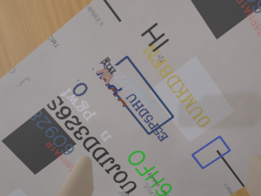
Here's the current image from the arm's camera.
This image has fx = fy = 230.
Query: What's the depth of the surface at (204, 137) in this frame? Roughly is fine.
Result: 20 cm
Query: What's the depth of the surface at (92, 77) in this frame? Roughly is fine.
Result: 19 cm
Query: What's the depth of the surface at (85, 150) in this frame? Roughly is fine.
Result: 21 cm
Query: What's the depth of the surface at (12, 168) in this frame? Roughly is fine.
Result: 22 cm
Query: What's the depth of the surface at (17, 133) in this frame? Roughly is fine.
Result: 21 cm
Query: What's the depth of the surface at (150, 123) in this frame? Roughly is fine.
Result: 20 cm
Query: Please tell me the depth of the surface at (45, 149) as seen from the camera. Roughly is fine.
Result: 21 cm
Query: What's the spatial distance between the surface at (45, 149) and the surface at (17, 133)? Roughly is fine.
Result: 3 cm
